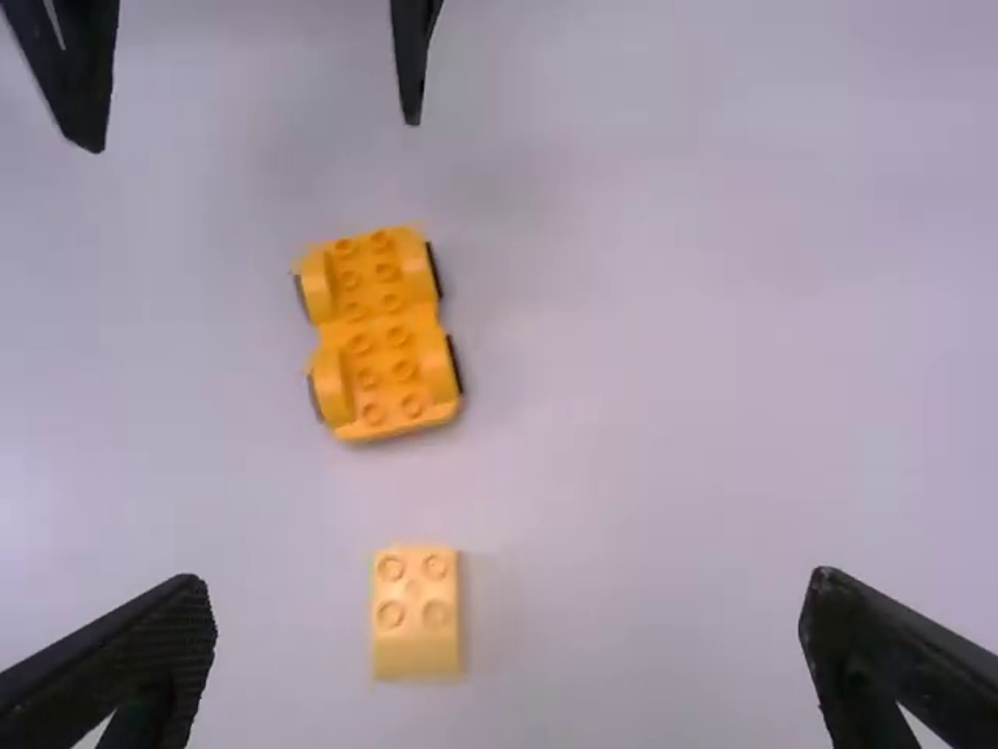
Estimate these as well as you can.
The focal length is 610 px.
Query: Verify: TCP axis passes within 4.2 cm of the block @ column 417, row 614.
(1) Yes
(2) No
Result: (2) No
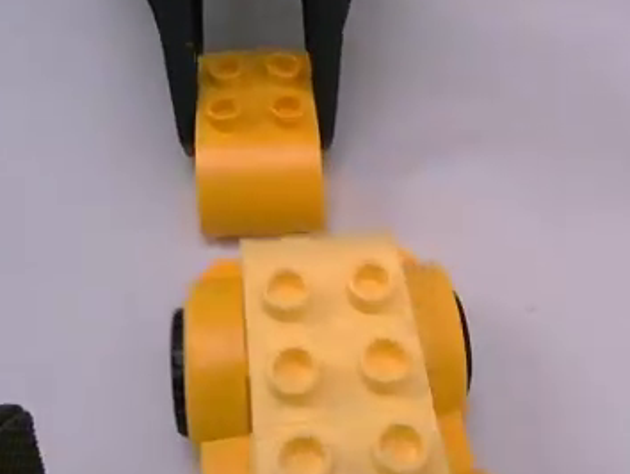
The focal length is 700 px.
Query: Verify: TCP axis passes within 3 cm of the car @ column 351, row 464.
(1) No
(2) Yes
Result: (2) Yes
